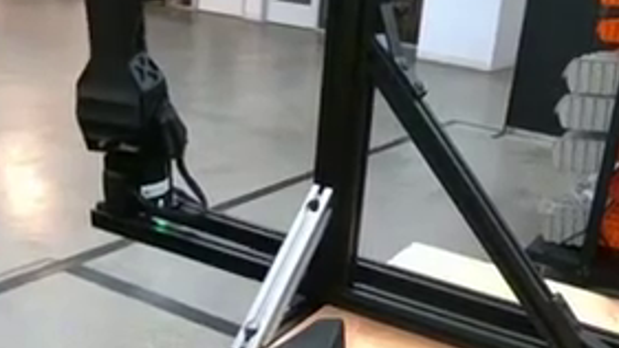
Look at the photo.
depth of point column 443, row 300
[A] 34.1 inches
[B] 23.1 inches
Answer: B
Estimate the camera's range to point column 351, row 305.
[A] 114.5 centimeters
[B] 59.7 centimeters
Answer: B
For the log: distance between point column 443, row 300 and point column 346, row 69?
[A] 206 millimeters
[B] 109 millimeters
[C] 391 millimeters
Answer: A
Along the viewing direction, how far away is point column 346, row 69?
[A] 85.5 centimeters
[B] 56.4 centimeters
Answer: B
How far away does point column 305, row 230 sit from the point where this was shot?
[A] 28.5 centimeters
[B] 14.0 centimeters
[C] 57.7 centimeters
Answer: C
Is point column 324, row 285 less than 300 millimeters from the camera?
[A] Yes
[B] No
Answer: B
